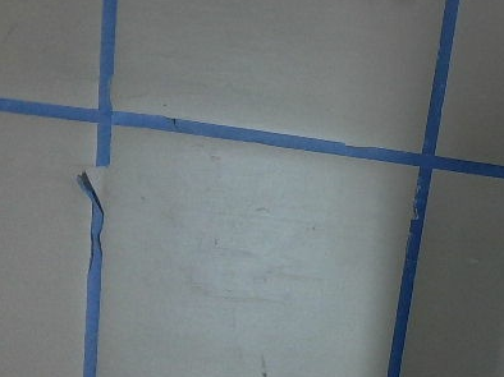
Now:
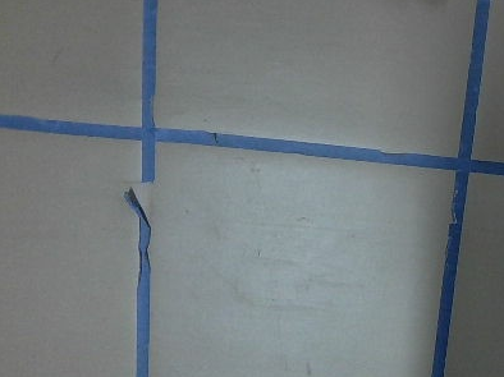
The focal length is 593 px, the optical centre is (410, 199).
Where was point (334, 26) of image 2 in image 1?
[301, 15]
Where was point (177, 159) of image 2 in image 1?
[133, 143]
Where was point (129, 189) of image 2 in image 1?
[82, 173]
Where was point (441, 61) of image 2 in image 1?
[409, 56]
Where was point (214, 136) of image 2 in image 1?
[173, 121]
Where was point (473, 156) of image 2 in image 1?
[437, 153]
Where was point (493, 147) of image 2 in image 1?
[456, 144]
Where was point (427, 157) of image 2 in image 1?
[391, 152]
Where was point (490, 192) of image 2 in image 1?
[452, 189]
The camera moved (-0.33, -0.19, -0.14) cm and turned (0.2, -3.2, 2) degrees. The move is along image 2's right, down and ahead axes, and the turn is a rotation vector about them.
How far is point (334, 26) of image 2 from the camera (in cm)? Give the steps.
Same point in image 1: (301, 15)
Lens distortion: small
Without the rotation = (301, 15) rotated by (-0.2, 3.2, -2) degrees = (329, 22)
Shift in x = 329 - 334 = -5 px, too small to triangulate
Depth by eye ~ 43.8 cm
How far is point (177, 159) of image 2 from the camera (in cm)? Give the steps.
Same point in image 1: (133, 143)
Lens distortion: small
Without the rotation = (133, 143) rotated by (-0.2, 3.2, -2) degrees = (171, 155)
Shift in x = 171 - 177 = -6 px, too small to triangulate
Depth by eye ~ 45.6 cm
